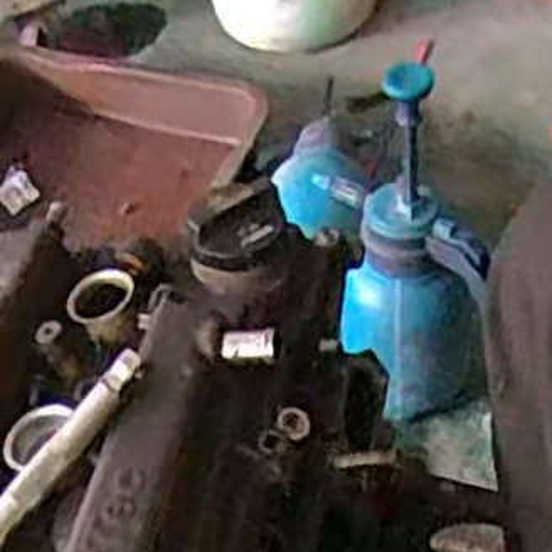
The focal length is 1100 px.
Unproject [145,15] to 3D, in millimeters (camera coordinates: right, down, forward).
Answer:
(-207, -413, 1743)

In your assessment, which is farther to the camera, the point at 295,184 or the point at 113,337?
the point at 295,184

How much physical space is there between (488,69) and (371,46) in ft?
0.602

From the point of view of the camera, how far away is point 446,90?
156.8cm

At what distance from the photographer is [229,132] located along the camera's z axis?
145.3cm

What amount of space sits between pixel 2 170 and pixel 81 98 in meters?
0.145

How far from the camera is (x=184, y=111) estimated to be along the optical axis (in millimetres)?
1476

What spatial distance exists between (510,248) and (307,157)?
30.80 inches

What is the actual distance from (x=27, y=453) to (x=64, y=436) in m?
0.042

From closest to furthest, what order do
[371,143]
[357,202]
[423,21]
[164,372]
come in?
[164,372] → [357,202] → [371,143] → [423,21]

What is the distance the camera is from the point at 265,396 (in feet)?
1.801

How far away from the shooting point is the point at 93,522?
0.455 meters

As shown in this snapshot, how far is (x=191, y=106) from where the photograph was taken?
146.8 cm

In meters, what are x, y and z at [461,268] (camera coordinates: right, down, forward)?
(0.172, -0.007, 1.010)

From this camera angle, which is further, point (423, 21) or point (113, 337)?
point (423, 21)

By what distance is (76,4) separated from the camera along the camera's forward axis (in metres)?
1.728

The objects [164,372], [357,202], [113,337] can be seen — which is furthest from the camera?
[357,202]

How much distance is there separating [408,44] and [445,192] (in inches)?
11.37

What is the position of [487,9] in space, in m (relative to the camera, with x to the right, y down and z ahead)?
(0.330, -0.416, 1.689)

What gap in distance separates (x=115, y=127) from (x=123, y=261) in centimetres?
95.7

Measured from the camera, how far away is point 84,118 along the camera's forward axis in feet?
4.970

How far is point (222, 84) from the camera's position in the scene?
4.748ft

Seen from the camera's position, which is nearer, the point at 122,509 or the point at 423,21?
the point at 122,509
